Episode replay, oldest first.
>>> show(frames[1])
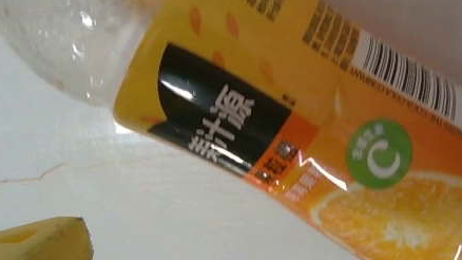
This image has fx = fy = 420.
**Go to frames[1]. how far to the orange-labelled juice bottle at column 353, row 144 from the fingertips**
2.6 cm

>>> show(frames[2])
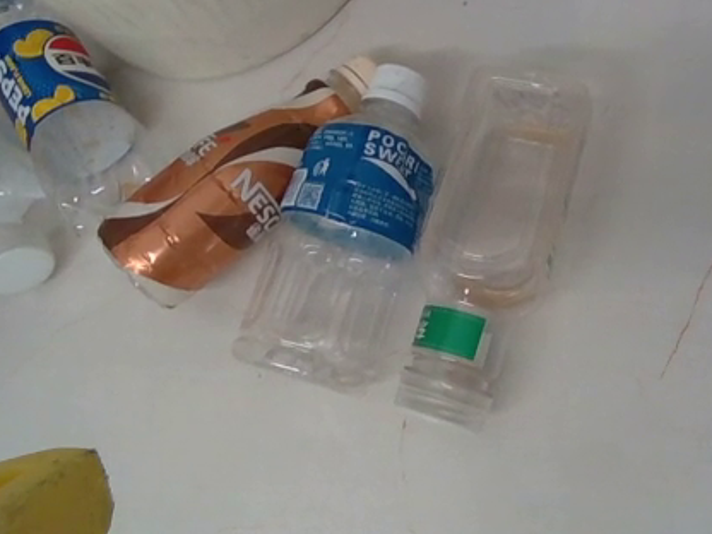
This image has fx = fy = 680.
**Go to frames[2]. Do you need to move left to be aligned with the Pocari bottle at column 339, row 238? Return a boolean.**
true

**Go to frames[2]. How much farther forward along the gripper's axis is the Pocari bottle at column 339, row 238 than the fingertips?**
20.9 cm

